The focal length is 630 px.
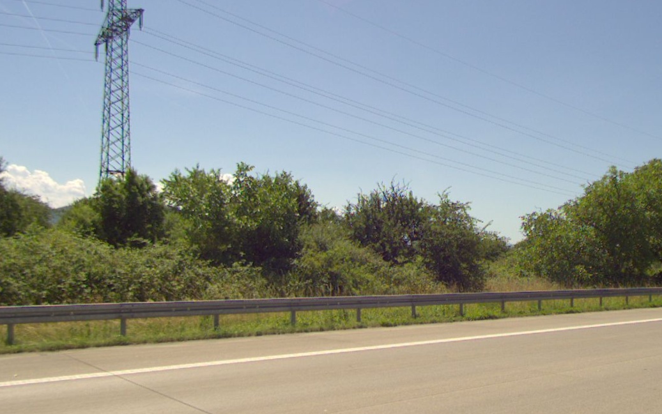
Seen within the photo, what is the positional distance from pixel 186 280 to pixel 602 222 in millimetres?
29909

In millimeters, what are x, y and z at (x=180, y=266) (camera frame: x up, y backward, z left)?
(-2066, -23221, 5397)

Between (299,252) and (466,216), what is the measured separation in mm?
11057

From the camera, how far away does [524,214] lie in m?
43.1

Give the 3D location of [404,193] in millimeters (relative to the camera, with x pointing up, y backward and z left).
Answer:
(684, -35845, -4156)

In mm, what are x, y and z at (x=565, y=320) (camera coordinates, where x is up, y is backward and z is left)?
(-3019, -17049, -6524)

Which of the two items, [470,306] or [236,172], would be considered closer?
[470,306]

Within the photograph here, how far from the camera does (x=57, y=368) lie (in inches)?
363

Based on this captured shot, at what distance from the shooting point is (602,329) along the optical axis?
14.4 meters

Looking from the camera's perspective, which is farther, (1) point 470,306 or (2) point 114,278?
(1) point 470,306

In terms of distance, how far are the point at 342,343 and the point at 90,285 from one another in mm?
11356

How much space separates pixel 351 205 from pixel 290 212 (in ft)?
27.3

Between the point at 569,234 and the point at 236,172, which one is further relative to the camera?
the point at 569,234

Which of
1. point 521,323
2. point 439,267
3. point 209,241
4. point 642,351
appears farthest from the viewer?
point 439,267

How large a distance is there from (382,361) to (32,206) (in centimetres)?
3072

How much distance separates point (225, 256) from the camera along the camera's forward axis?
2548cm

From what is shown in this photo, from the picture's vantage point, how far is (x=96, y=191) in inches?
1345

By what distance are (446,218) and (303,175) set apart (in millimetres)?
8466

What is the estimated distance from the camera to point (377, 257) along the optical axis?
29.8m

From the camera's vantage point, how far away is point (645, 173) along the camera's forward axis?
4605cm

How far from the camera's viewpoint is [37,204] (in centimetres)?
3551

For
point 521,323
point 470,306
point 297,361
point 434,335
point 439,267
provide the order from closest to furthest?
point 297,361 → point 434,335 → point 521,323 → point 470,306 → point 439,267

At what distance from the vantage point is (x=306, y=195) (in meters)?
30.2
